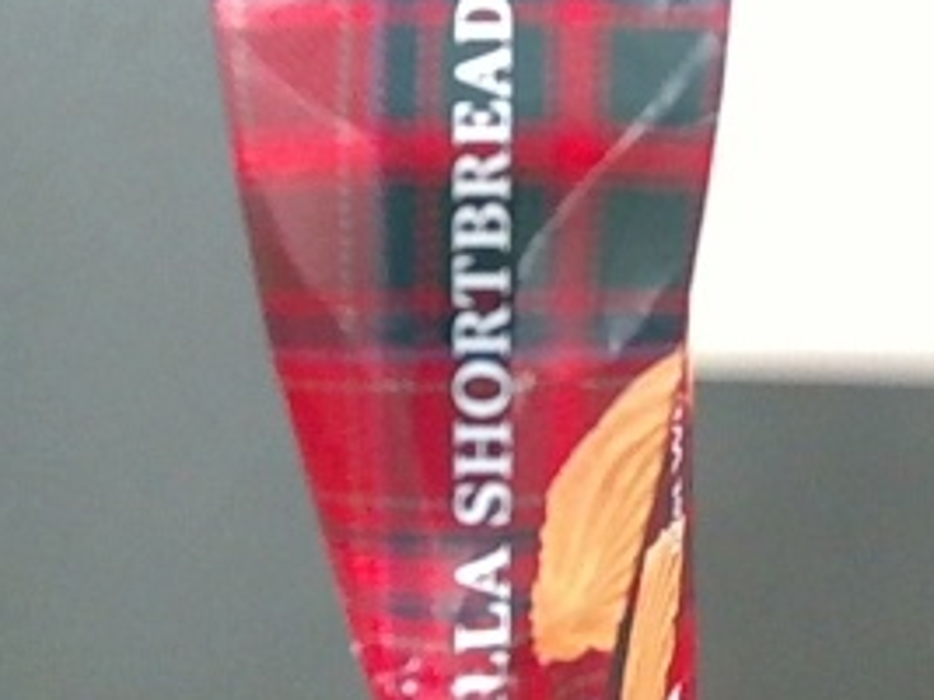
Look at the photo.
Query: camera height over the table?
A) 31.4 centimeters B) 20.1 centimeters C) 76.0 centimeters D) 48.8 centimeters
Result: D
